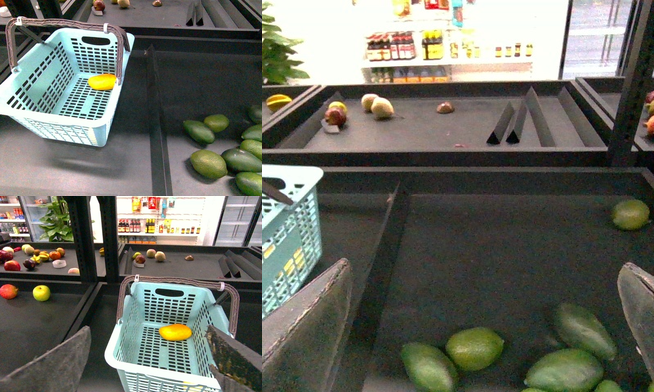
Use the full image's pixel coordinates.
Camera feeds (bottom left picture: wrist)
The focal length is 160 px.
> How far are you from the basket at (112, 353)? Measure from the fingertips. Use centimetres.
28.0 cm
